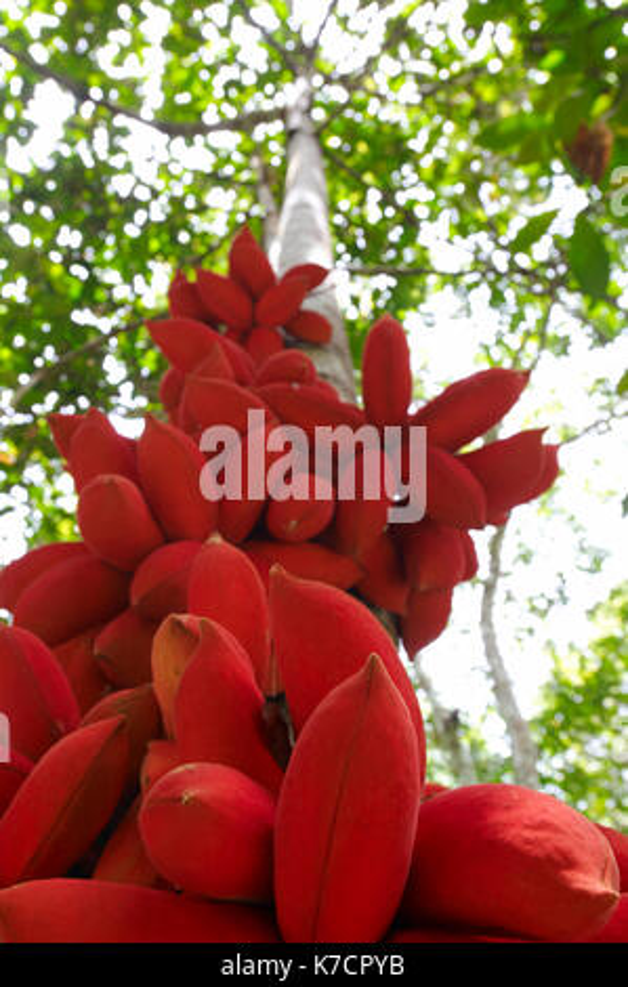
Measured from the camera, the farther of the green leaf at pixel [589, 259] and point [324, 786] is the green leaf at pixel [589, 259].
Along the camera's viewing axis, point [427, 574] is 120 cm out.
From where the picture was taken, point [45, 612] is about 112 cm away.
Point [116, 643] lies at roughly 109 cm from the camera.
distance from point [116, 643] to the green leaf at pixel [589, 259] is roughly 87 cm
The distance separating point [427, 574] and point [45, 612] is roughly 41 cm.
